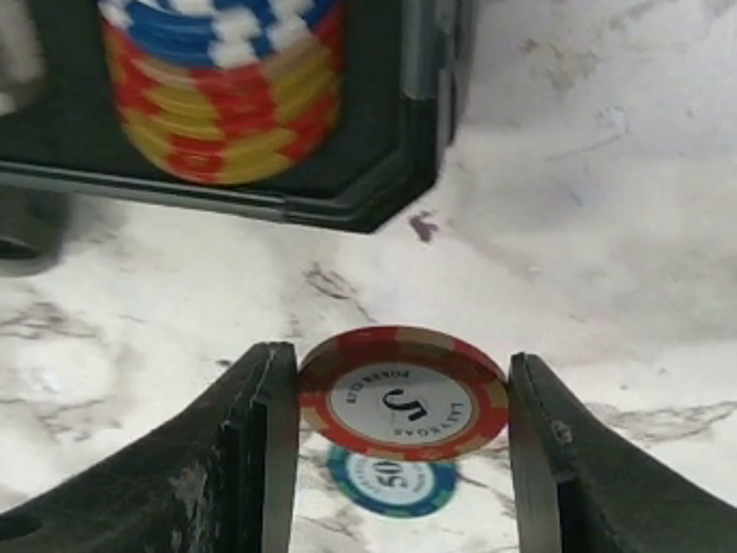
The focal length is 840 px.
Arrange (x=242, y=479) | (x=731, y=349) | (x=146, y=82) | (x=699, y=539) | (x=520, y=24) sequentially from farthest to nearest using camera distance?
1. (x=731, y=349)
2. (x=520, y=24)
3. (x=146, y=82)
4. (x=242, y=479)
5. (x=699, y=539)

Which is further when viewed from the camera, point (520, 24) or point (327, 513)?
point (327, 513)

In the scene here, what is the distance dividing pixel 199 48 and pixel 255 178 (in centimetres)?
2.3

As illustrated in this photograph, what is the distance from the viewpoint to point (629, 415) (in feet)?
0.736

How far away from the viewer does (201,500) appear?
0.087m

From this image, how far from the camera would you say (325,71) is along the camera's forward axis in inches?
5.17

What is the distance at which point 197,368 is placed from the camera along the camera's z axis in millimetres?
254

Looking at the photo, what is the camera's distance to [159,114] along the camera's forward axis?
134mm

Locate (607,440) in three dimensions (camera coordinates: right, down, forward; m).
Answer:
(0.028, 0.019, 0.097)

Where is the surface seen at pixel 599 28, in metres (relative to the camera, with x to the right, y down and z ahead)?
(0.048, -0.051, 0.169)

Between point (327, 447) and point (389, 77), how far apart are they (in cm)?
15.3

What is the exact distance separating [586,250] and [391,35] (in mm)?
92

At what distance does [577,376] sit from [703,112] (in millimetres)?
81

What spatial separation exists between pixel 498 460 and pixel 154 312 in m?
0.108

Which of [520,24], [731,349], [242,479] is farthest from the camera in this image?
[731,349]

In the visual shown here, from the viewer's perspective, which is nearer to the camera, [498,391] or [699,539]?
[699,539]

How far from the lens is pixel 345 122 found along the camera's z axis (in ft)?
0.458

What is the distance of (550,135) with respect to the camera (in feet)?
0.605

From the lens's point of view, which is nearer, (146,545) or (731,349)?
(146,545)

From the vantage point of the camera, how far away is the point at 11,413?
28.8cm

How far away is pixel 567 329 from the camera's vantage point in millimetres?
214

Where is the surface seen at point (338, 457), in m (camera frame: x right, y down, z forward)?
(-0.009, 0.055, 0.258)

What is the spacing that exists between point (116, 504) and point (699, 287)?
155mm
